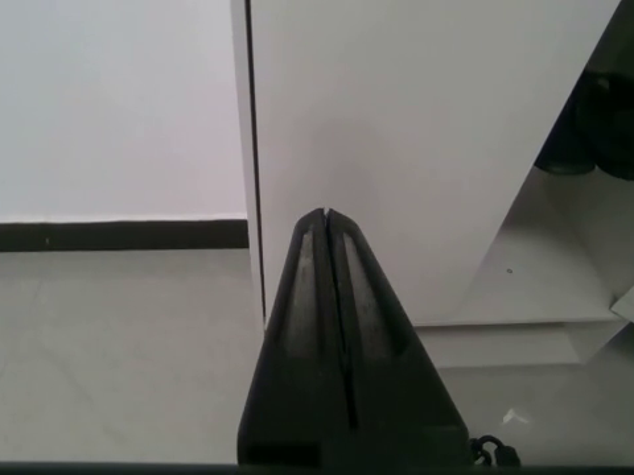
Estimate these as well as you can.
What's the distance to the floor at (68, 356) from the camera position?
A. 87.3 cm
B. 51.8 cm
B
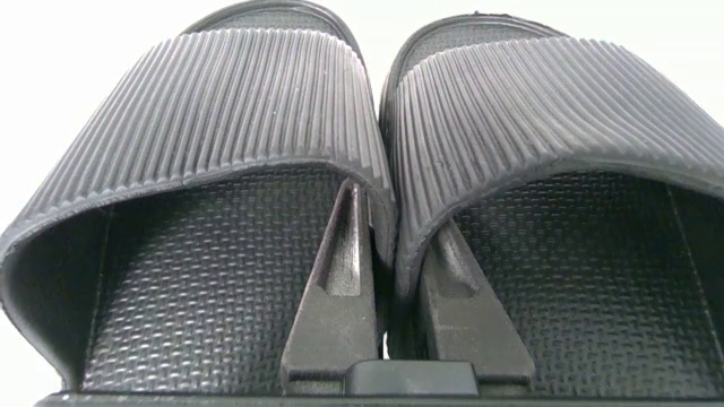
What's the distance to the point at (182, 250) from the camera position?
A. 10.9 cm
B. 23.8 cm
A
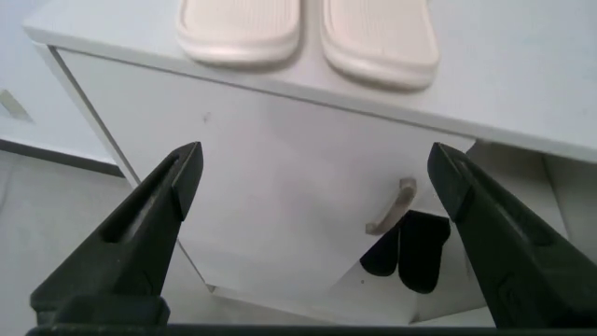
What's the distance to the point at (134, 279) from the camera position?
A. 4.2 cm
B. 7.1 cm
B
